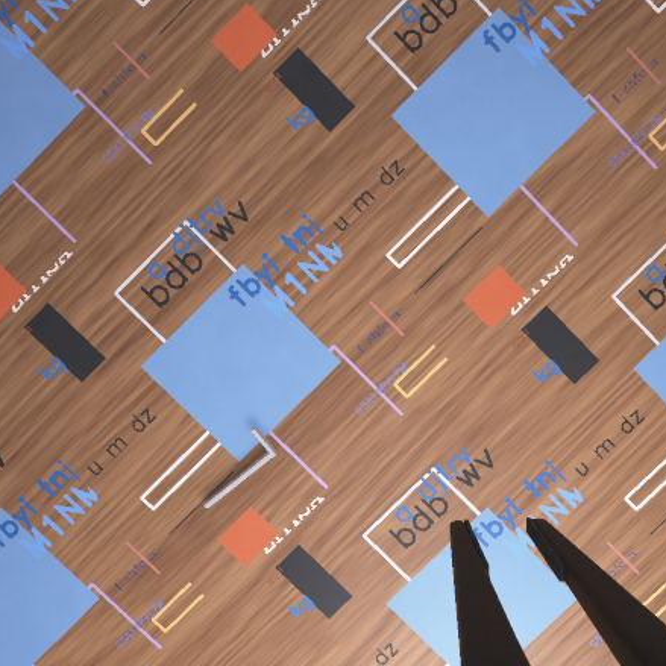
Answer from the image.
Query: In this image, how far are the gripper's fingertips from the hex key?
Result: 16.7 cm
Query: In this image, how far are the gripper's fingertips from the spot at (310, 474)?
Result: 15.2 cm
Query: In this image, how far are the gripper's fingertips from the spot at (164, 427)?
Result: 20.0 cm
Query: In this image, how far are the gripper's fingertips from the spot at (434, 146)?
Result: 19.5 cm
